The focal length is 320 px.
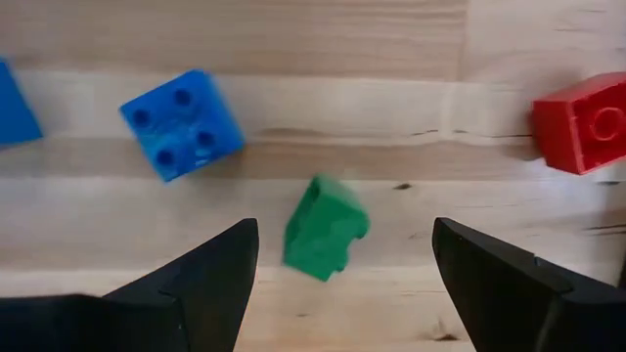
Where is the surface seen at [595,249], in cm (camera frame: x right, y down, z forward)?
(14.6, 3.8, 16.7)

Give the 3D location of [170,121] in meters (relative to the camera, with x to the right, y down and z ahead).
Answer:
(-0.053, -0.020, 0.114)

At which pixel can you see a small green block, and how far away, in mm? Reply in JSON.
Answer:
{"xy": [325, 227], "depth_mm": 117}

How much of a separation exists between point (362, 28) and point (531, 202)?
0.118 meters

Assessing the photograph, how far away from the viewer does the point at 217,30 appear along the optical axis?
12.7 cm

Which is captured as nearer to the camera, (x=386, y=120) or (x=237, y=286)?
(x=237, y=286)

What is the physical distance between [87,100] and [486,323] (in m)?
0.161

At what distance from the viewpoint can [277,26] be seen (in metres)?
0.129

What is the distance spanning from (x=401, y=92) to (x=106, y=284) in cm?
16.3

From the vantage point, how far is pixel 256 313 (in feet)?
0.520

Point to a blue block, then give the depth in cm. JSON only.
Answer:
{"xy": [183, 124], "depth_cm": 11.4}

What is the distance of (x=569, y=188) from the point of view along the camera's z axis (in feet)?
0.515

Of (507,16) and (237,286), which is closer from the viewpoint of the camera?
(237,286)

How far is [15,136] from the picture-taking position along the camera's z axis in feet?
0.389

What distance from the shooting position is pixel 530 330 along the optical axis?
64 mm

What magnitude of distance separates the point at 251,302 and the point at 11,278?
0.359 ft

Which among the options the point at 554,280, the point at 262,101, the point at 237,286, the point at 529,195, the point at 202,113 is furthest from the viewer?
the point at 529,195

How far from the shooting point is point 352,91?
137 mm

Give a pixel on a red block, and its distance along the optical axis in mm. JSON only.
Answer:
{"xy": [582, 121], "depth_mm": 129}

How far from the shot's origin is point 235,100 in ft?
0.440
